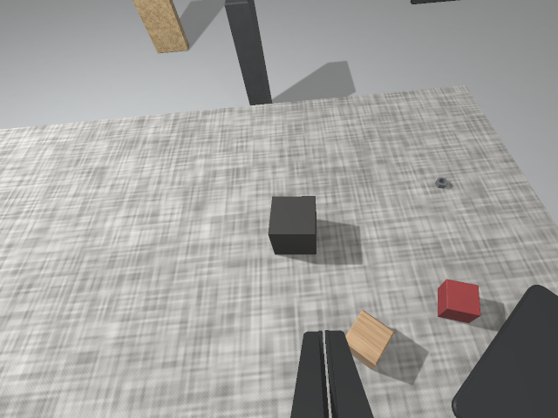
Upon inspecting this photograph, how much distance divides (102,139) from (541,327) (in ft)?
1.986

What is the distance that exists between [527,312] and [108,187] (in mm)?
511

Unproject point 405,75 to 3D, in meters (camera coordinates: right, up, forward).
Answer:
(0.719, 0.753, 1.592)

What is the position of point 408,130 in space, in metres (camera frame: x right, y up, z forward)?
(0.194, 0.117, 0.420)

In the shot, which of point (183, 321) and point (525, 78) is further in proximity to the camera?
point (525, 78)

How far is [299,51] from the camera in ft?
6.067

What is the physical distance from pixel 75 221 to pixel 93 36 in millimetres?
2451

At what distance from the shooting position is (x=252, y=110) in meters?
0.489

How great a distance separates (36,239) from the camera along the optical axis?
397 millimetres

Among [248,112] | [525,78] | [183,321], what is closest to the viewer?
[183,321]

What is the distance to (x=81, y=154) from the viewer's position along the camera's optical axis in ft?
1.566

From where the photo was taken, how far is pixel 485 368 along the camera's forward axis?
23.8cm

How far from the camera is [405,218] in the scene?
1.113 ft

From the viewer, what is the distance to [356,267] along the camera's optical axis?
31.5cm

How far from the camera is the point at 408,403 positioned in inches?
9.49

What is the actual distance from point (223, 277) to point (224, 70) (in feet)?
5.759
